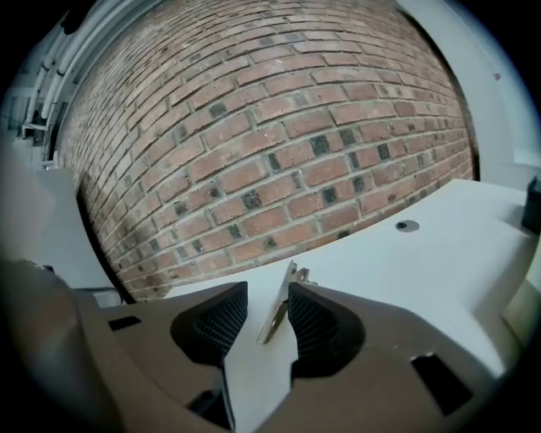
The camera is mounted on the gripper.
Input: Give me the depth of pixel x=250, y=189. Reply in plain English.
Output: The estimated depth of pixel x=250, y=189 from the camera is 0.286 meters.
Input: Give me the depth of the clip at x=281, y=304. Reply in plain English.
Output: The estimated depth of the clip at x=281, y=304 from the camera is 0.176 meters.
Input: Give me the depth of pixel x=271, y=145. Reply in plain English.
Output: The estimated depth of pixel x=271, y=145 from the camera is 0.257 meters.
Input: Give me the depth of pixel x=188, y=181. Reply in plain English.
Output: The estimated depth of pixel x=188, y=181 from the camera is 0.283 meters.
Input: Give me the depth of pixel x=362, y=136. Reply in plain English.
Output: The estimated depth of pixel x=362, y=136 from the camera is 0.238 meters.
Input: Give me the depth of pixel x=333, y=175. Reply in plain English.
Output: The estimated depth of pixel x=333, y=175 from the camera is 0.270 meters.
